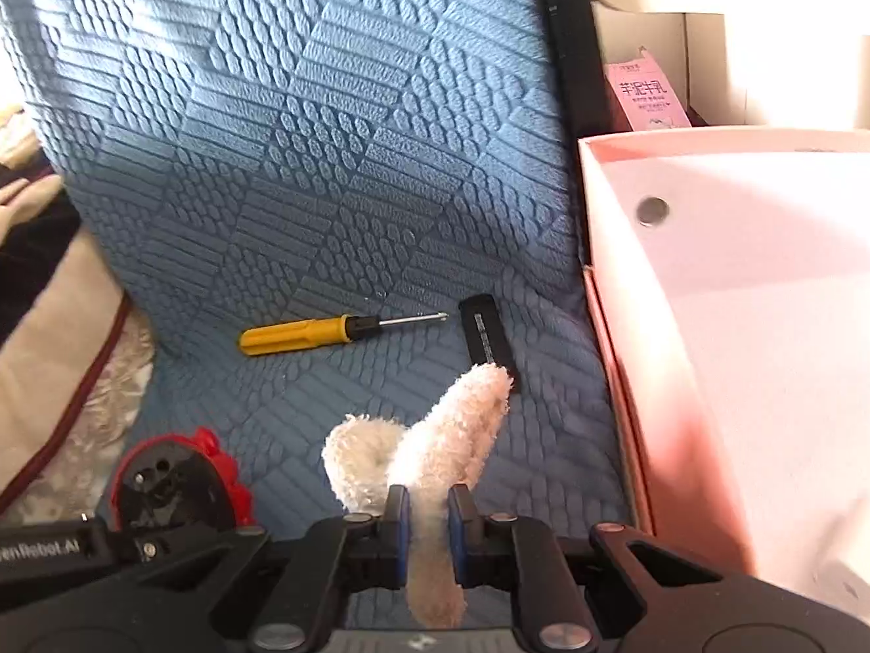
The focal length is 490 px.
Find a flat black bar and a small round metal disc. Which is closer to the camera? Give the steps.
Flat black bar: pixel (488, 341), depth ≈ 29.4 cm
Small round metal disc: pixel (652, 211), depth ≈ 24.0 cm
Depths: 24.0 < 29.4
Closer: small round metal disc
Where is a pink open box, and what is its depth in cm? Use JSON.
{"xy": [744, 341], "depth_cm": 24.4}
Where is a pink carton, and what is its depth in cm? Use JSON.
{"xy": [646, 98], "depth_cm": 92.6}
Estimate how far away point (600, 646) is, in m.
0.054
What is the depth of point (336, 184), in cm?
28.3
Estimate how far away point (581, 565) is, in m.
0.084
